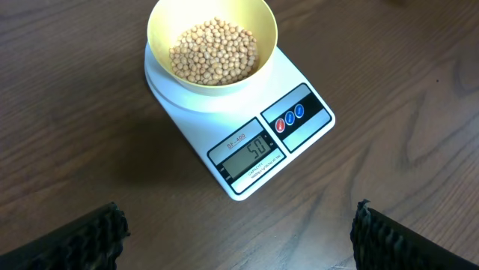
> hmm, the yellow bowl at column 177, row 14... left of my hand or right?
left
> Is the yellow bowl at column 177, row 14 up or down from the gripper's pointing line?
up
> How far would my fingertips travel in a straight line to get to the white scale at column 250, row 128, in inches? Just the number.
6.8
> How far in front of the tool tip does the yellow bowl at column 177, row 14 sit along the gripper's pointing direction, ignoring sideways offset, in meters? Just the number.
0.203
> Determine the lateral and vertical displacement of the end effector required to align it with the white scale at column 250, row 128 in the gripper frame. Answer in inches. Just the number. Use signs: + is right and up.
0.4, -1.4
